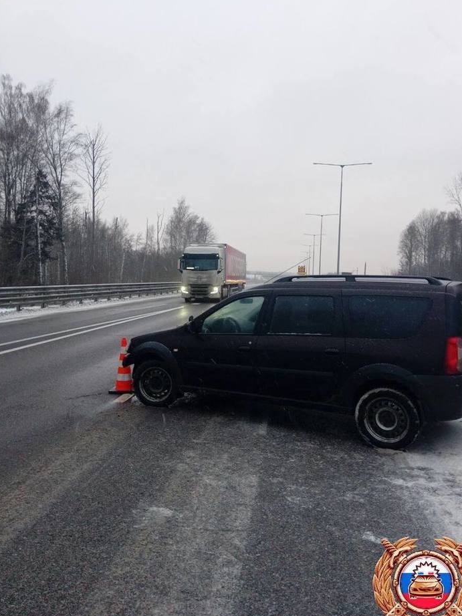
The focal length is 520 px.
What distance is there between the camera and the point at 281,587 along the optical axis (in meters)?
2.93

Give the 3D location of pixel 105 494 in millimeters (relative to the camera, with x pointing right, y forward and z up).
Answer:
(-980, 4130, -1466)

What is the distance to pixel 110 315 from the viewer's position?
2222 cm

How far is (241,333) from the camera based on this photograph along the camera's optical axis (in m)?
6.45

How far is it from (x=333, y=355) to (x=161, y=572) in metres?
3.19

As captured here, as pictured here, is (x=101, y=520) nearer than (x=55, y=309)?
Yes

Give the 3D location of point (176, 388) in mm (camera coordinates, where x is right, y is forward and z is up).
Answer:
(-704, 6834, -1048)

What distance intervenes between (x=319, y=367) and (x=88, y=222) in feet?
244

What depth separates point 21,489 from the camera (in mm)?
4224

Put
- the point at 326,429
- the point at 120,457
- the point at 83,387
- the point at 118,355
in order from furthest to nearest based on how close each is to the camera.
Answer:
1. the point at 118,355
2. the point at 83,387
3. the point at 326,429
4. the point at 120,457

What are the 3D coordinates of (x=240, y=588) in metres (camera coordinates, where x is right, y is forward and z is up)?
(0.05, 2.91, -1.55)

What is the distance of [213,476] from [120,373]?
353 cm

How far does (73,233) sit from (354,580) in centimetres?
6914

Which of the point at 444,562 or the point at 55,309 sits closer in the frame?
the point at 444,562

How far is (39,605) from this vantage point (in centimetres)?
275

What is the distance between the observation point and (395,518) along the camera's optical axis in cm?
379

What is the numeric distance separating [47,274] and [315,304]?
52603 millimetres

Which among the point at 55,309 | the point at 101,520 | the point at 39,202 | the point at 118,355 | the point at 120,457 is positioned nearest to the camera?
the point at 101,520

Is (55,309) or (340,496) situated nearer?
(340,496)

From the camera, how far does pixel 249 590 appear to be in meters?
2.89

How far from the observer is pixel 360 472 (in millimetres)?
4755

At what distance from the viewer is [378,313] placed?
564 cm

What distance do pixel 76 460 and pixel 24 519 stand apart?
120cm
